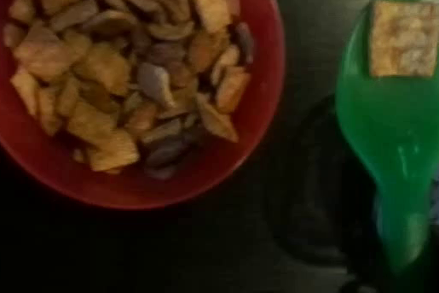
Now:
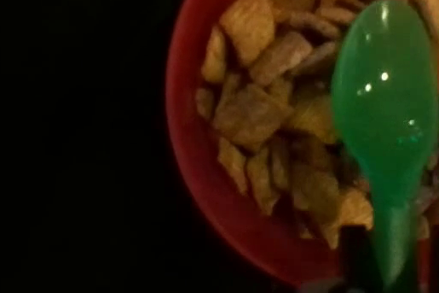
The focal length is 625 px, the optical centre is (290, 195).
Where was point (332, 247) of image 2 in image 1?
[93, 170]
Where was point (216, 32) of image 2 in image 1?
out of view
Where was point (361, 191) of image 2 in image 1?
[130, 133]
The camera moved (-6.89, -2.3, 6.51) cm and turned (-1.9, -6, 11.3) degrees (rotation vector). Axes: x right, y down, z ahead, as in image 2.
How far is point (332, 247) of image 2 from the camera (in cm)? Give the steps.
In image 1: (93, 170)
Lens distortion: small
Without the rotation = (93, 170) rotated by (1.9, 6, -11.3) degrees = (159, 182)
Shift in x = 159 - 332 = -173 px
Pixels from centre = 159 - 290 = -131 px
Depth = (focal length * move right - pixels from centre * move ahead) / shift = (625 * (-6.89) - (-131) * 6.51) / (-173) = (-4306.25 - (-852.81)) / (-173) = -3453.44 / (-173) = 20.0 cm
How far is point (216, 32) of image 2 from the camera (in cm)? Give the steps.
In image 1: out of view, so can't triangulate
Depth: about 18.1 cm
